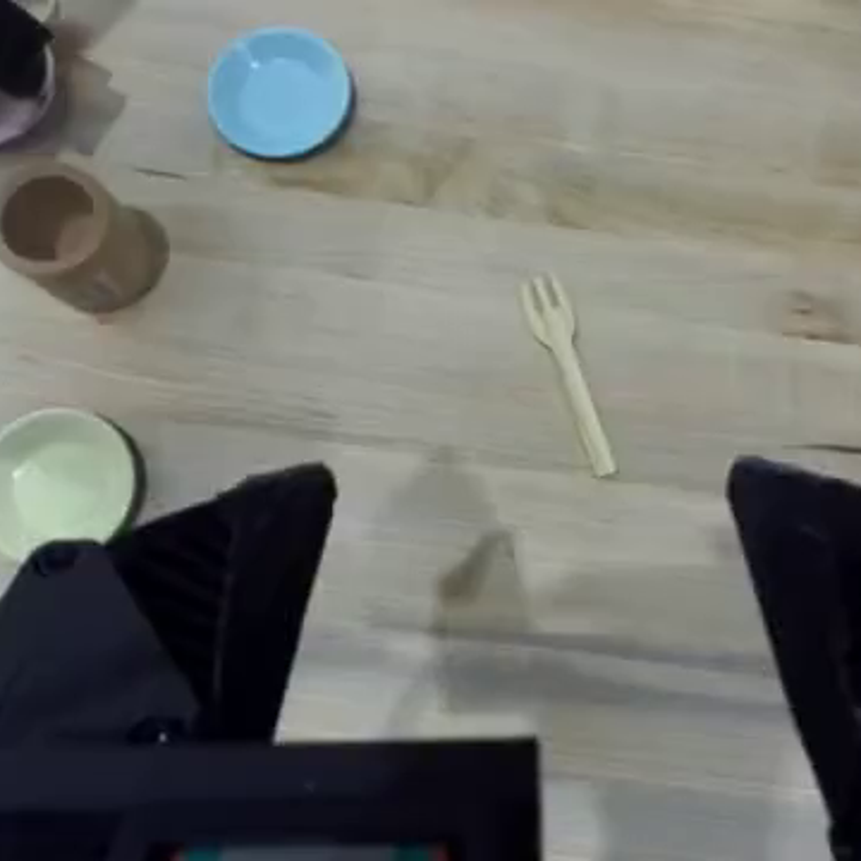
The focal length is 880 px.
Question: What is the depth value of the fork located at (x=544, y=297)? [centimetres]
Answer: The camera is 47.0cm from the fork located at (x=544, y=297).

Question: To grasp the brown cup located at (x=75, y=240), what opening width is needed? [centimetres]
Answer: Roughly 5.5cm.

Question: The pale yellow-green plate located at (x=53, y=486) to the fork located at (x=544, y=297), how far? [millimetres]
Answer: 269mm or so.

